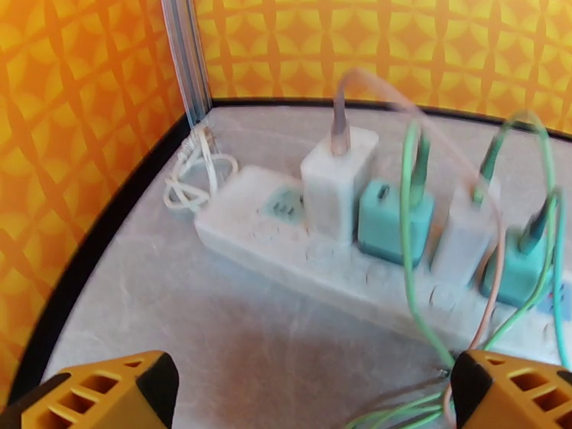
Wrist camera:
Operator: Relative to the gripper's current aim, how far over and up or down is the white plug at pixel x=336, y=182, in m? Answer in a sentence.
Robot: To face the white plug at pixel x=336, y=182 head-on, the hand should translate 0.013 metres to the right and 0.017 metres up.
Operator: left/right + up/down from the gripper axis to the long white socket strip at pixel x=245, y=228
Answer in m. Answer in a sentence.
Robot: To line the gripper up with the long white socket strip at pixel x=245, y=228 in its own frame, it should move 0.047 metres to the left and 0.032 metres down.
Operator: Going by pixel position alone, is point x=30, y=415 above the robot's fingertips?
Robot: No.
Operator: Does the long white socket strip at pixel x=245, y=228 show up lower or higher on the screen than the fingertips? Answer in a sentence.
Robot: In the image, the long white socket strip at pixel x=245, y=228 appears higher than the fingertips.
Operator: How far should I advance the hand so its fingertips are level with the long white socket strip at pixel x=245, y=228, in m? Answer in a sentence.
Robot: The axial distance from the jaws to the long white socket strip at pixel x=245, y=228 is 0.138 metres.
